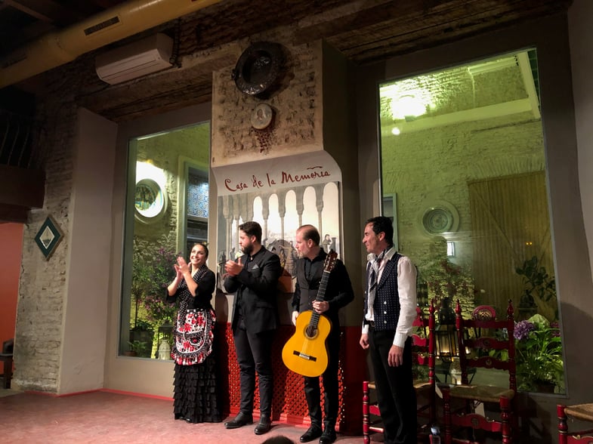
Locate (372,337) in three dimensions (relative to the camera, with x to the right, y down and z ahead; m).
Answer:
(0.52, 0.79, 3.23)

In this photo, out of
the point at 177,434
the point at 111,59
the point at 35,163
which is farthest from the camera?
the point at 35,163

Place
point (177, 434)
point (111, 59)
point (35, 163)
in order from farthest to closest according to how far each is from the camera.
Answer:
point (35, 163)
point (111, 59)
point (177, 434)

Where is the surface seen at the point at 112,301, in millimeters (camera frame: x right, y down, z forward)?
(-2301, 999, 5922)

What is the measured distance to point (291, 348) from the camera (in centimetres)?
365

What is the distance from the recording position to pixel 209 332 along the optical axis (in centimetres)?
430

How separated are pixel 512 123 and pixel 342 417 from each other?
2954 millimetres

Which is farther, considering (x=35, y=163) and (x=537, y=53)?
(x=35, y=163)

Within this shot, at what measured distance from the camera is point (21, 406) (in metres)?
4.87

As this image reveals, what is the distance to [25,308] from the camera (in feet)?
19.2

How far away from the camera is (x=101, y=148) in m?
6.09

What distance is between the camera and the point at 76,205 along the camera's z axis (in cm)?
574

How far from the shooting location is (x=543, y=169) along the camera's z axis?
386cm

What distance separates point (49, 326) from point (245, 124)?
3419 millimetres

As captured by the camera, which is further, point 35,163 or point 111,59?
point 35,163

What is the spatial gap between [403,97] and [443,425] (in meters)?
3.04

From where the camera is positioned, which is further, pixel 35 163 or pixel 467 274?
pixel 35 163

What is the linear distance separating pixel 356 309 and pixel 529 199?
175cm

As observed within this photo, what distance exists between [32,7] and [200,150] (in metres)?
2.27

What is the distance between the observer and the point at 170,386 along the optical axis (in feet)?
17.0

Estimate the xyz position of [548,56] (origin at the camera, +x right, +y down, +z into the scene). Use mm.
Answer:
(2047, -1346, 3834)

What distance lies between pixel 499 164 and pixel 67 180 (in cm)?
492

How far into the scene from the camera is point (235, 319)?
4.20 m
